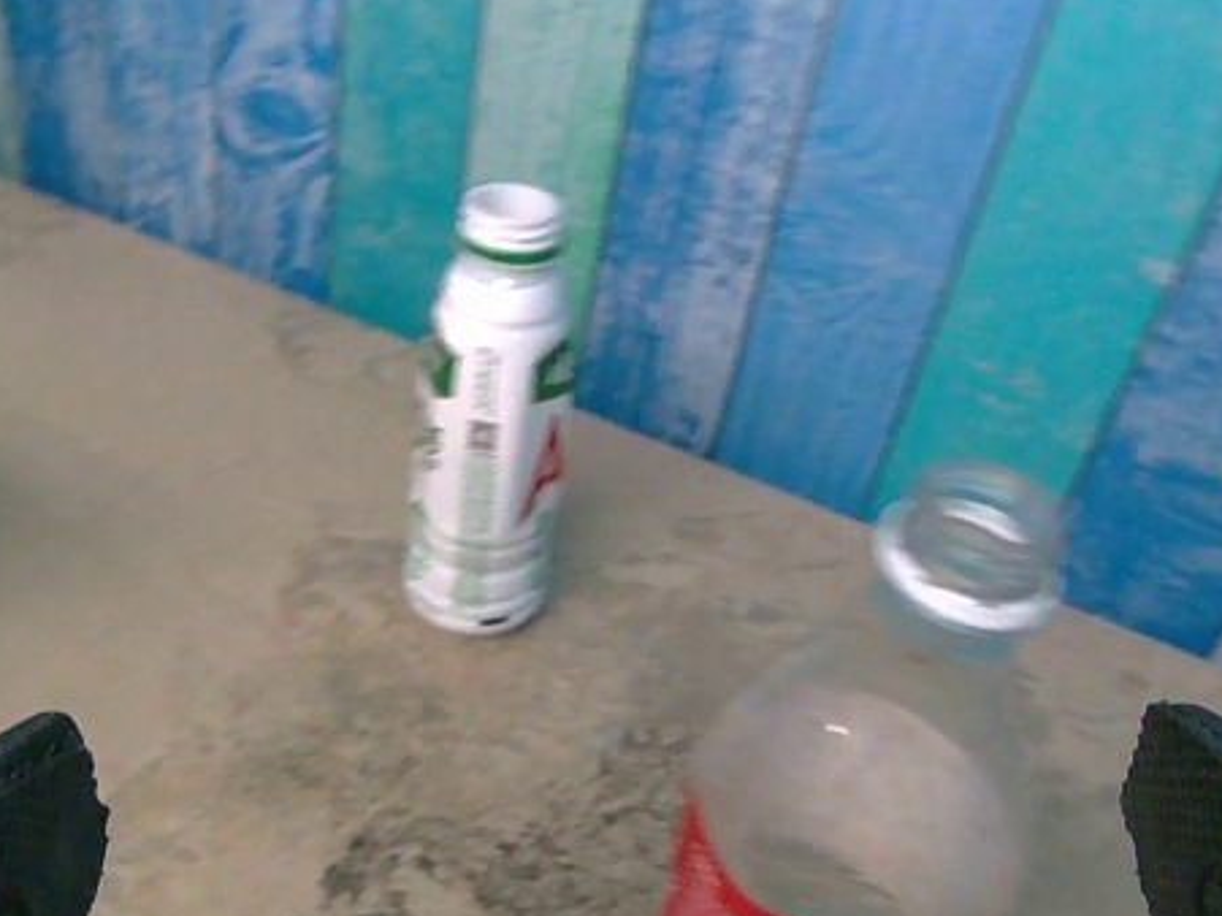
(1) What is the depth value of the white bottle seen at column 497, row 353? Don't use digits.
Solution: Sixteen inches
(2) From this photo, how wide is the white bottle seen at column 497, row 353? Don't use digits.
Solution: Two inches
